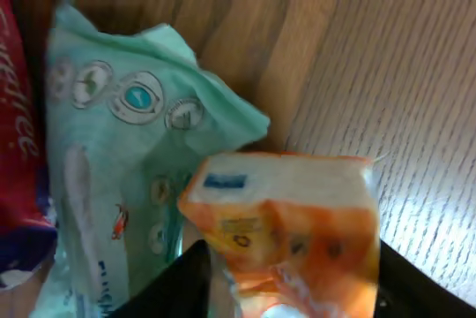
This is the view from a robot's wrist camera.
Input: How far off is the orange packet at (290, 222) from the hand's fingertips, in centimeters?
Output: about 2.9 cm
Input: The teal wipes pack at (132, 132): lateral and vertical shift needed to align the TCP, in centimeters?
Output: 4.4 cm to the left / 4.2 cm up
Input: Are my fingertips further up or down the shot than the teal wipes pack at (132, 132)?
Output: down
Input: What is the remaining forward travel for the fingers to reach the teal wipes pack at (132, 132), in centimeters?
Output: about 0.9 cm
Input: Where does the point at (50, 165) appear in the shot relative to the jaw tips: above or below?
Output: above
